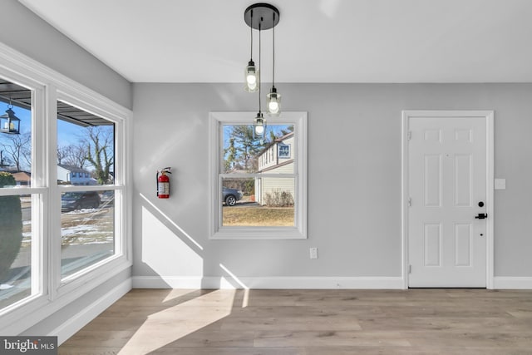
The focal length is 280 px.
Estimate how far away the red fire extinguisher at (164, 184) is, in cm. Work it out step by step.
Opposite edges: (164, 168), (163, 198)
True span ≈ 35.9 cm
Span in pixels = √((164 − 163)² + (198 − 168)²) = 30 px
Distance = focal length × true span ÷ span in pixels = 280 × 35.9 ÷ 30 = 335.1 cm
